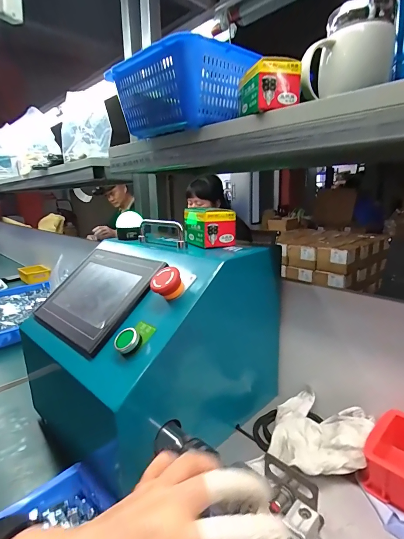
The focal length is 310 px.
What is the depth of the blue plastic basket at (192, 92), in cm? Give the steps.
Endpoints: (116, 90), (261, 55)
Actual size ~ 22.4 cm
Size in pixels = sqrt((261 - 116)**2 + (90 - 55)**2) = 149 px
Distance = focal length * actual size / size in pixels = 310 * 22.4 / 149 = 46.6 cm
